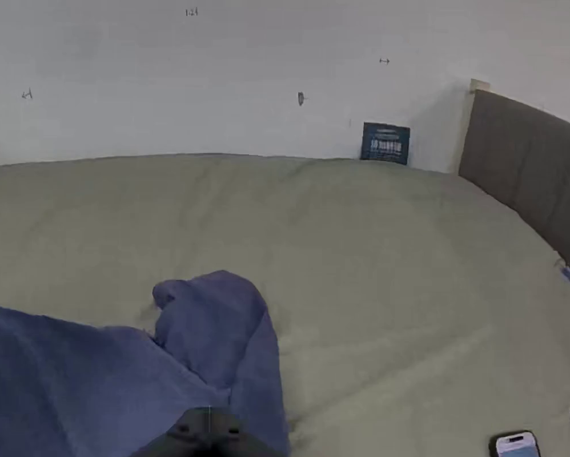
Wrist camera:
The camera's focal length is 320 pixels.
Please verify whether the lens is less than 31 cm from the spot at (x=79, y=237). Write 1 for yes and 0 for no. 0
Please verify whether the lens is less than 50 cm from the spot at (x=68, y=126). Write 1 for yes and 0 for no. 0
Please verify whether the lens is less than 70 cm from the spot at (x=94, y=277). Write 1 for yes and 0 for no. 1
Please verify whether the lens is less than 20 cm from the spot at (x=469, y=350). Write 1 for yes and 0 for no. 0
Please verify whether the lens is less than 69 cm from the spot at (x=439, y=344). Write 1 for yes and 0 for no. 1
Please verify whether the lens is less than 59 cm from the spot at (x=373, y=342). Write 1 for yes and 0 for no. 1
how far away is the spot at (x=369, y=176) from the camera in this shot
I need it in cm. About 89.9 cm.
